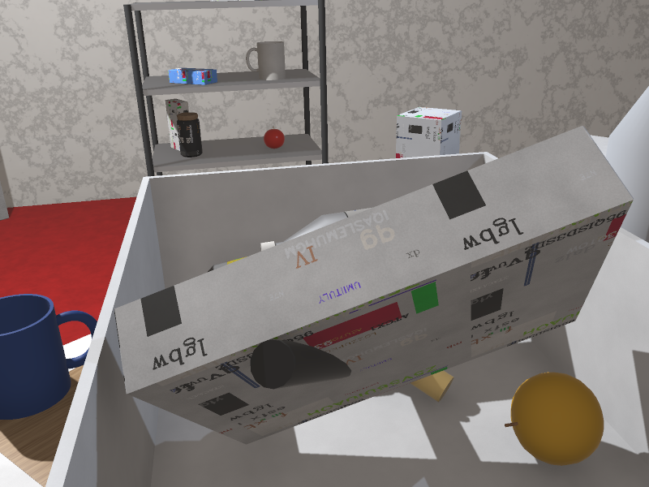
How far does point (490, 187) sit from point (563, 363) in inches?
13.06

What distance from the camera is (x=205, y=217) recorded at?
0.678 metres

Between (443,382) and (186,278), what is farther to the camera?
(186,278)

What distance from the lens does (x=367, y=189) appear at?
702mm

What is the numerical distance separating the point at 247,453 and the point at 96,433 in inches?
8.14

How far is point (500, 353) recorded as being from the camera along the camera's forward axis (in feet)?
2.036

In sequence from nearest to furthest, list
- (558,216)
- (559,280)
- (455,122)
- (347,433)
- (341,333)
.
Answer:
(558,216), (341,333), (559,280), (347,433), (455,122)

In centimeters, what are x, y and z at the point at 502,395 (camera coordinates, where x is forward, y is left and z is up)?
(55.7, -16.6, -14.1)

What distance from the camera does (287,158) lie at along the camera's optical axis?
74.56 inches

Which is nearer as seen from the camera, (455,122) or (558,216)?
(558,216)

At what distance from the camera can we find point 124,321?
0.333 metres

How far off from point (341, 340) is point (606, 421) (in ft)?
1.021

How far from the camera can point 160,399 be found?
0.335 m

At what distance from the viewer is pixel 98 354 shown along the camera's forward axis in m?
0.334

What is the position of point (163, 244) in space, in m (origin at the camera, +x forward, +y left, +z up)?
(0.681, 0.183, -0.001)

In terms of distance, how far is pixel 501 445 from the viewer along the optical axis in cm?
49.7

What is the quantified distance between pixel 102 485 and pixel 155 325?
0.086 meters
